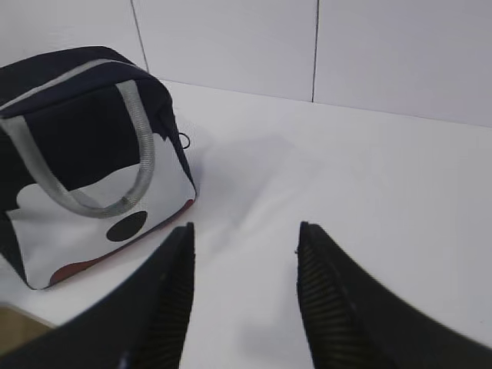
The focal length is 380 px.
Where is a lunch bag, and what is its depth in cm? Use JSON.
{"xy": [84, 145], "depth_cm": 38.0}
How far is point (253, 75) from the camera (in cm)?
78.3
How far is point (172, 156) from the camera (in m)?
0.491
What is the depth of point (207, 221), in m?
0.515
